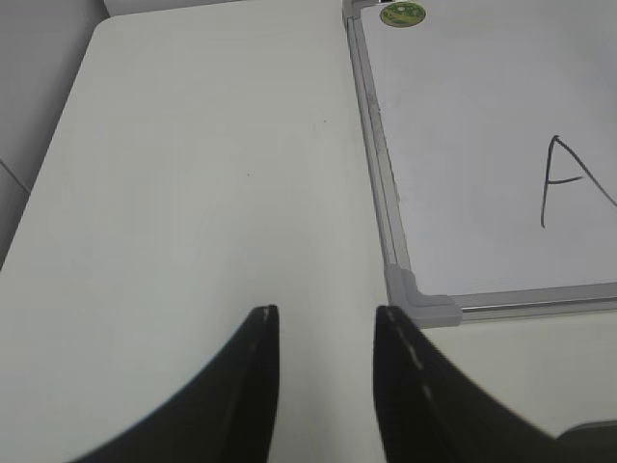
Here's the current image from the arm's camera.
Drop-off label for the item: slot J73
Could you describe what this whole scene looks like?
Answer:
A pale, mostly bare flat surface fills much of the view, with part of a grey-framed whiteboard lying on the right. The board has dark marker strokes on it and a small green object near its top edge. Two dark gripper fingers reach in from the bottom.
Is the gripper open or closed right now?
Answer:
The gripper is open.
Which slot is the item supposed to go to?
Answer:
The item should go to slot J73.
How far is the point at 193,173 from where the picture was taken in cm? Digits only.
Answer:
46.9
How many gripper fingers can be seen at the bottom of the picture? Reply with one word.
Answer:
Two
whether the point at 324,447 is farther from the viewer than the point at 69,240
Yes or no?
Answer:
No.
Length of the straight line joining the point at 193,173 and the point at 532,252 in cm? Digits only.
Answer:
31.2
